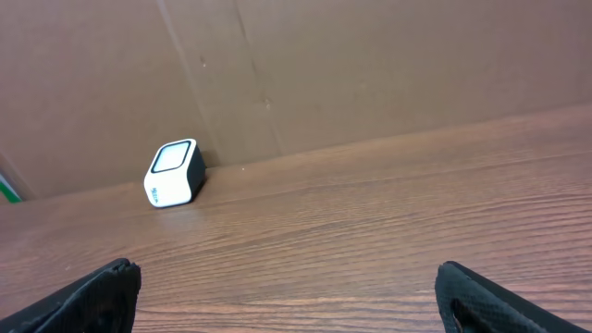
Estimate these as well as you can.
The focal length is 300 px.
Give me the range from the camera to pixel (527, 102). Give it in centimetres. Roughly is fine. 53cm
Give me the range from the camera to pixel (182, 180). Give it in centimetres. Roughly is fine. 55cm
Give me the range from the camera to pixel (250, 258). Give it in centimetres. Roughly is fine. 39cm
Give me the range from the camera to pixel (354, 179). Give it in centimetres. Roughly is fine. 49cm
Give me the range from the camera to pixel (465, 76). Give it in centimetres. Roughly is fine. 53cm
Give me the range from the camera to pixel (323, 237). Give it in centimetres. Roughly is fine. 39cm
